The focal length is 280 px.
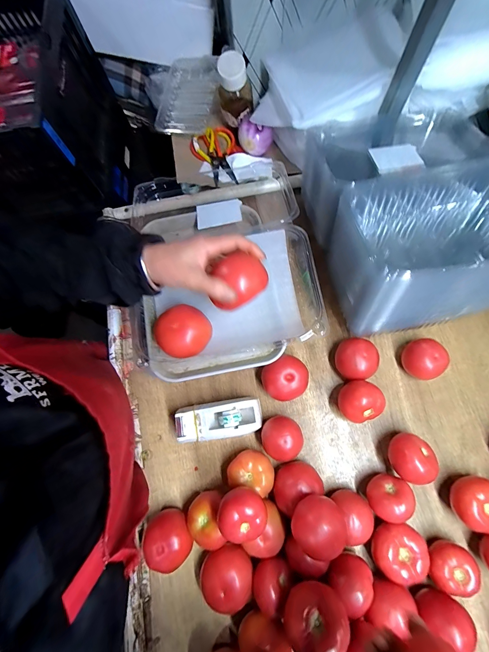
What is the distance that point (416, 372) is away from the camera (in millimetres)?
479

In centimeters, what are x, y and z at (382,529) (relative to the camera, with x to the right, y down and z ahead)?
(21.5, 31.7, 41.3)

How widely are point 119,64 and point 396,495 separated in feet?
3.67

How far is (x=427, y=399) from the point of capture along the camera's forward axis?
0.49 meters

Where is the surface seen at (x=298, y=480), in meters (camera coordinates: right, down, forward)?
(0.087, 0.247, 0.429)

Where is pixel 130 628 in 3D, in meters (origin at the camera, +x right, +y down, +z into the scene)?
(-0.171, 0.457, 0.411)

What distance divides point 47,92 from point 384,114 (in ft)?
1.96

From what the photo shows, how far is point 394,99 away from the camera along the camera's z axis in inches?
19.33

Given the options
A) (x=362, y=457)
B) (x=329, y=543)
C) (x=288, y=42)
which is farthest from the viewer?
(x=288, y=42)

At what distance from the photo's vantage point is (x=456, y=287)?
0.41m

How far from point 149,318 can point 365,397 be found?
369 millimetres

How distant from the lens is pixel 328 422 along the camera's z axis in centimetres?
49.1

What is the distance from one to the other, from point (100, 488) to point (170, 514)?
0.803ft

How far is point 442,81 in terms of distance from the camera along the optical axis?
20.29 inches

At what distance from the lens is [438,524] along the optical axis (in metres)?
0.44

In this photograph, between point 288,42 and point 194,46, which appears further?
point 194,46

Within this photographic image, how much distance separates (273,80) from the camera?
2.044 feet

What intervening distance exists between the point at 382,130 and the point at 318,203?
187mm

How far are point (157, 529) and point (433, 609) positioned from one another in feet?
1.37

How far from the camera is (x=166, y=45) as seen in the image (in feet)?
2.50

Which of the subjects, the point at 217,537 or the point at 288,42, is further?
the point at 288,42

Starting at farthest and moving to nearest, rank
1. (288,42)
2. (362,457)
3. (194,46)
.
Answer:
(194,46) > (288,42) > (362,457)

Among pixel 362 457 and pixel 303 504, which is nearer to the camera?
pixel 303 504
